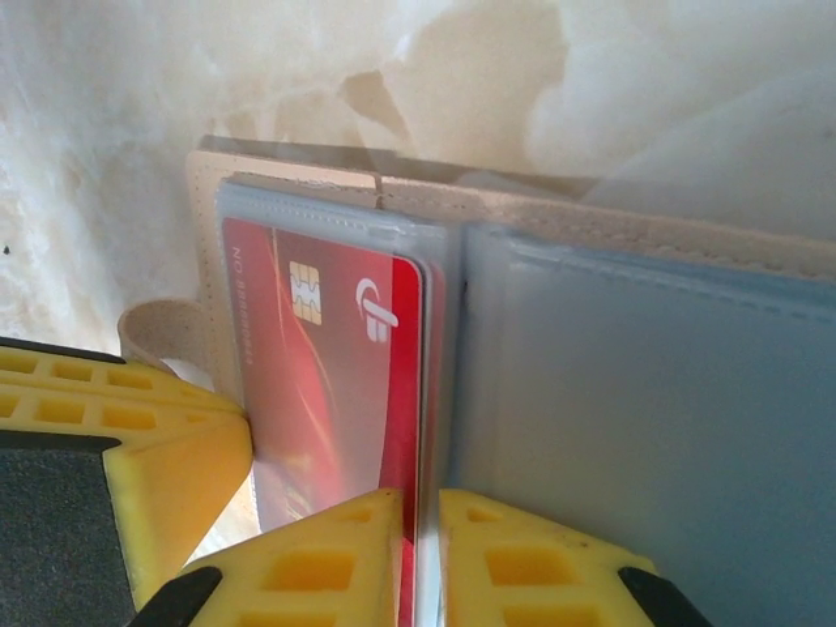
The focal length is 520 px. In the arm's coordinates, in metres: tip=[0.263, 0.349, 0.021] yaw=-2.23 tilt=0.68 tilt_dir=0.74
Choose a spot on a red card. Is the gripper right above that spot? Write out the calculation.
Red card: pixel (340, 379)
Going straight down, the gripper lands at: (421, 513)
Offset right in the image ≈ -0.018 m
Offset up in the image ≈ 0.023 m
Image right, in the arm's axes = (cos(yaw), sin(yaw)) = (cos(-2.23), sin(-2.23)) = (-0.612, -0.790)
Image up, in the arm's axes = (-sin(yaw), cos(yaw)) = (0.790, -0.612)
Move = offset right · image right + offset up · image up = -0.018 · (-0.612, -0.790) + 0.023 · (0.790, -0.612) = (0.029, 0.000) m
Target = tip + move = (0.263, 0.349) + (0.029, 0.000) = (0.292, 0.349) m
Length of the move = √(0.029² + 0.000²) = 0.029 m
Lined up (within 0.02 m)? 0.029 ≥ 0.02, so no
